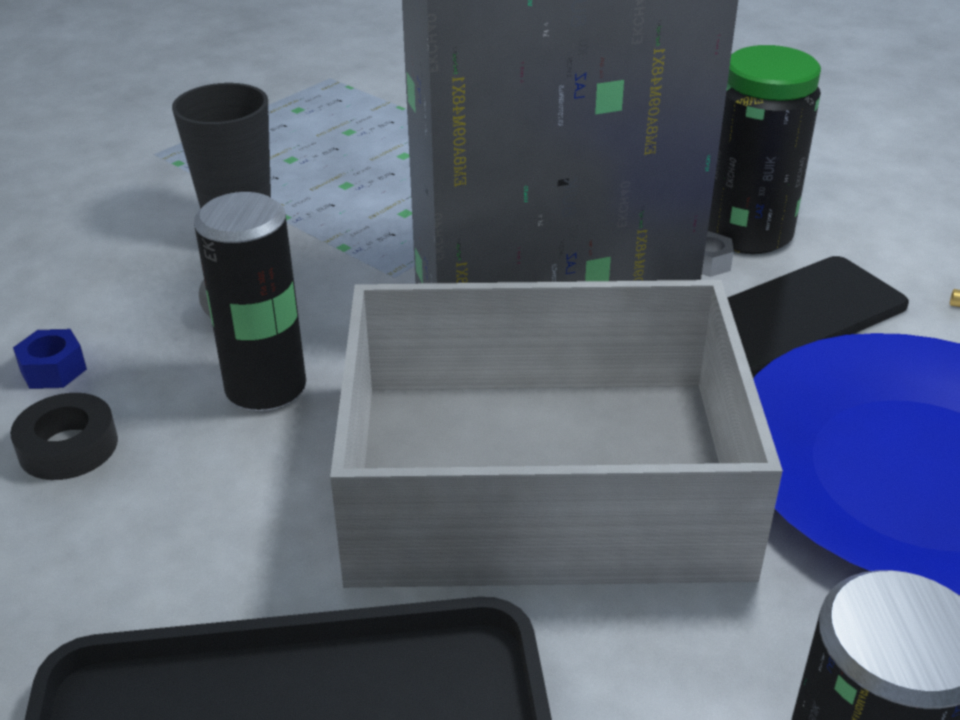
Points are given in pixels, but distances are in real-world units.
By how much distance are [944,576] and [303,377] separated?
15.59 inches

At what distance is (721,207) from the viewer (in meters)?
0.865

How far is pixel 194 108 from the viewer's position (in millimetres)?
856

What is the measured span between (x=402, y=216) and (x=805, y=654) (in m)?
0.489

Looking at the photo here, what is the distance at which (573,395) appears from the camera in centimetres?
74.5

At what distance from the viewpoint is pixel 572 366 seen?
0.740m

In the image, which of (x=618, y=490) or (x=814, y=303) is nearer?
(x=618, y=490)

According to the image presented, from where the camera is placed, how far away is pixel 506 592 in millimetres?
619

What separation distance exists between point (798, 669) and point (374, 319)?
0.319 metres

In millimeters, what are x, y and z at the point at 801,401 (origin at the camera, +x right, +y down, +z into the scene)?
(202, 26, 727)

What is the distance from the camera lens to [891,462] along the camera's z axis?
69.2 centimetres

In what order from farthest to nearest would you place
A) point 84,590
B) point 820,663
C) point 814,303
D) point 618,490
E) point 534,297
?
point 814,303 > point 534,297 > point 84,590 > point 618,490 > point 820,663

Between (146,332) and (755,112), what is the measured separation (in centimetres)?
45.2

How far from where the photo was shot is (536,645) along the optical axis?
0.570m

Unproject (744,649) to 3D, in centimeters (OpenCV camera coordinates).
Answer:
(13.5, 14.7, 58.8)

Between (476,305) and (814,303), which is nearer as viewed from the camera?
(476,305)

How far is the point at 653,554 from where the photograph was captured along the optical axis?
2.000 feet

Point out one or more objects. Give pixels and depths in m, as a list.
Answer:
- phone (810,308): 0.811 m
- jar (764,146): 0.820 m
